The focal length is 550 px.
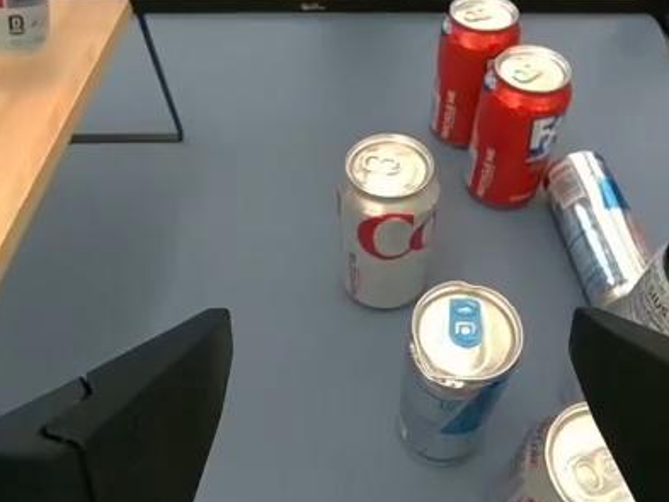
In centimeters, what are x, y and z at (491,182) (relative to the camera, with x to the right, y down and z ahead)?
(13.0, -5.7, 45.2)

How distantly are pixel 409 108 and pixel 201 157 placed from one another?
8.37 inches

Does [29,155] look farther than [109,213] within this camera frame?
No

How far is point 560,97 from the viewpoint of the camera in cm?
38.8

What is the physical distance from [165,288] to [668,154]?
1.535 feet

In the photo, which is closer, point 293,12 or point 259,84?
point 259,84

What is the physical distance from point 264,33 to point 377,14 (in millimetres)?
140

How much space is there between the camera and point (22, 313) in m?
0.431

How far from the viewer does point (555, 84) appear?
38.6 centimetres

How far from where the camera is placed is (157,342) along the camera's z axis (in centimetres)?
8.8

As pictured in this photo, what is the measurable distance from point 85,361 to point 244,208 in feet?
0.572

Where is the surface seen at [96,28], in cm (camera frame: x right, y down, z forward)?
(-17.2, -16.1, 39.6)

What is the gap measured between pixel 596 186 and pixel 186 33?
0.496m

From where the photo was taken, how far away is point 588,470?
23.2 centimetres

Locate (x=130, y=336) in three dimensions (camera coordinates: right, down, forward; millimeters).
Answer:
(-152, 63, 415)

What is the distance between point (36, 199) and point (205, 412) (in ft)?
0.880

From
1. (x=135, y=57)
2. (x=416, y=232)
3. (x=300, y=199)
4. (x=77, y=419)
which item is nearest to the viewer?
(x=77, y=419)

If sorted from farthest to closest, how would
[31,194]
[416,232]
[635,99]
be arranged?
[635,99]
[416,232]
[31,194]

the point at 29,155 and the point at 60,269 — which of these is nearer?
the point at 29,155

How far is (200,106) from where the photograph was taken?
1.876 ft

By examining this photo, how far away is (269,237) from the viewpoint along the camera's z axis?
465mm

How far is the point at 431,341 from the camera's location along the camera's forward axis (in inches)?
10.28

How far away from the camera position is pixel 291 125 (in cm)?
54.9
